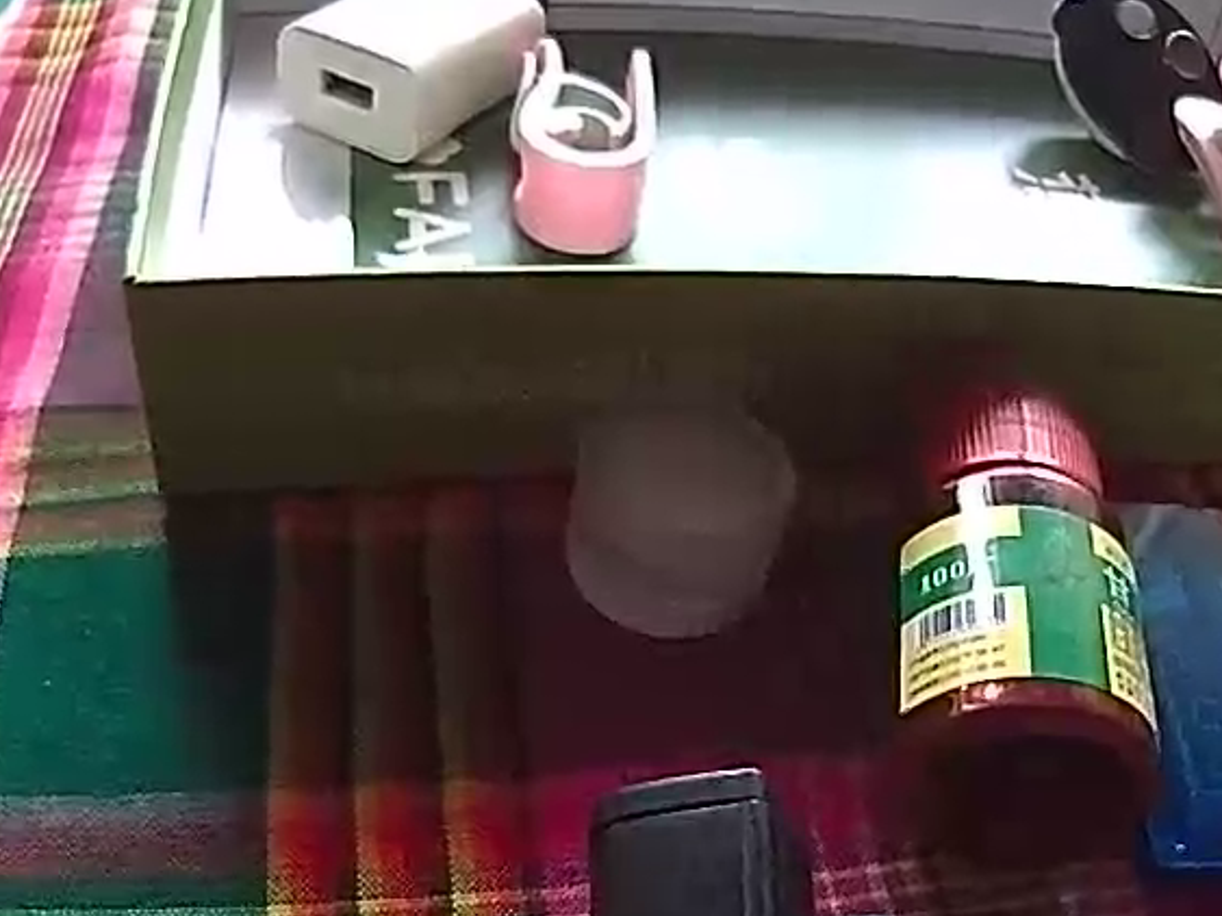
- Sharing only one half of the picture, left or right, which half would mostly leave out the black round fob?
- Left.
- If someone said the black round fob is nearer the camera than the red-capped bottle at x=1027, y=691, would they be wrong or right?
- Wrong.
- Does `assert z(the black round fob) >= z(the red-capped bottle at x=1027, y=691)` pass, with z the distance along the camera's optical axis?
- Yes.
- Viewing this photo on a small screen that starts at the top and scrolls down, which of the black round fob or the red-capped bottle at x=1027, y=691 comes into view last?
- The red-capped bottle.
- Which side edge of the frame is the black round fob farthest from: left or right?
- Left.
